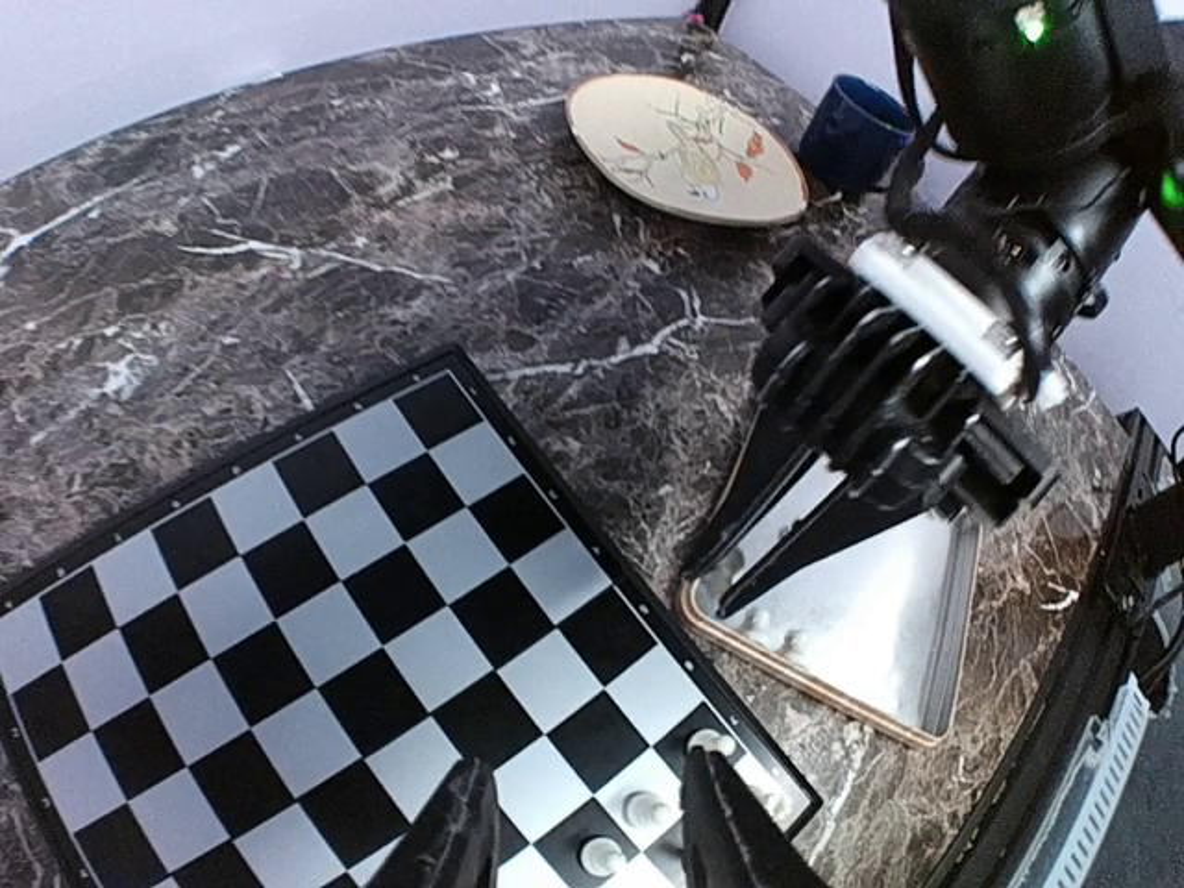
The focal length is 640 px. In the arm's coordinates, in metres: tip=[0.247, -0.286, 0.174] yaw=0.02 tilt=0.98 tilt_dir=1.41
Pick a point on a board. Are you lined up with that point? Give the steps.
Board: at (248, 676)
Going straight down, the gripper lands at: (481, 785)
Offset right in the picture ≈ -0.095 m
Offset up in the picture ≈ 0.033 m
Picture right, in the arm's axes = (cos(yaw), sin(yaw)) = (cos(0.02), sin(0.02)) = (1.000, 0.020)
Picture up, in the arm's axes = (-sin(yaw), cos(yaw)) = (-0.020, 1.000)
Move = offset right × picture right + offset up × picture up = -0.095 × (1.000, 0.020) + 0.033 × (-0.020, 1.000) = (-0.096, 0.031) m
New position = tip + move = (0.247, -0.286) + (-0.096, 0.031) = (0.151, -0.255) m
Length of the move = √((-0.096)² + 0.031²) = 0.101 m
Lined up (within 0.02 m)? 0.101 ≥ 0.02, so no
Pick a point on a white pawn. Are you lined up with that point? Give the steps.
White pawn: at (602, 859)
Going straight down, the gripper lands at: (481, 785)
Offset right in the picture ≈ 0.043 m
Offset up in the picture ≈ -0.029 m
Picture right, in the arm's axes = (cos(yaw), sin(yaw)) = (cos(0.02), sin(0.02)) = (1.000, 0.020)
Picture up, in the arm's axes = (-sin(yaw), cos(yaw)) = (-0.020, 1.000)
Move = offset right × picture right + offset up × picture up = 0.043 × (1.000, 0.020) + (-0.029) × (-0.020, 1.000) = (0.044, -0.028) m
New position = tip + move = (0.247, -0.286) + (0.044, -0.028) = (0.291, -0.314) m
Length of the move = √(0.044² + (-0.028)²) = 0.052 m
Lined up (within 0.02 m)? 0.052 ≥ 0.02, so no
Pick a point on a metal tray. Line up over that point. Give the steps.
Metal tray: at (861, 629)
Going straight down, the gripper lands at: (481, 785)
Offset right in the picture ≈ 0.194 m
Offset up in the picture ≈ 0.071 m
Picture right, in the arm's axes = (cos(yaw), sin(yaw)) = (cos(0.02), sin(0.02)) = (1.000, 0.020)
Picture up, in the arm's axes = (-sin(yaw), cos(yaw)) = (-0.020, 1.000)
Move = offset right × picture right + offset up × picture up = 0.194 × (1.000, 0.020) + 0.071 × (-0.020, 1.000) = (0.193, 0.075) m
New position = tip + move = (0.247, -0.286) + (0.193, 0.075) = (0.440, -0.211) m
Length of the move = √(0.193² + 0.075²) = 0.207 m
Lined up before the move (within 0.02 m)? 0.207 ≥ 0.02, so no
